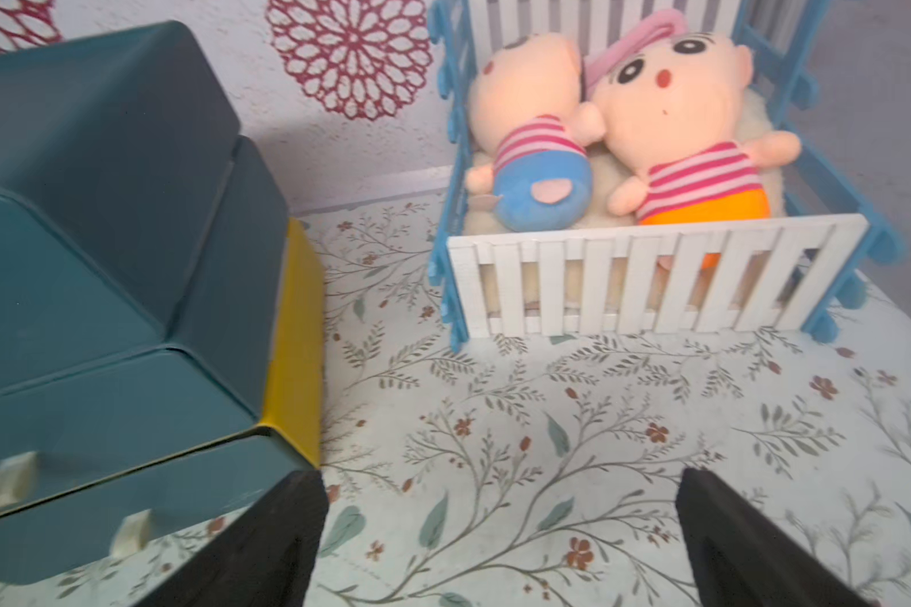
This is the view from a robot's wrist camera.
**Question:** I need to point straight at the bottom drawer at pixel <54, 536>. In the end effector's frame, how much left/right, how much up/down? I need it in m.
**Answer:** 0.263 meters left, 0.142 meters down

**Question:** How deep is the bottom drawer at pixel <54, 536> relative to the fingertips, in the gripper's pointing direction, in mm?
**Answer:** 74 millimeters

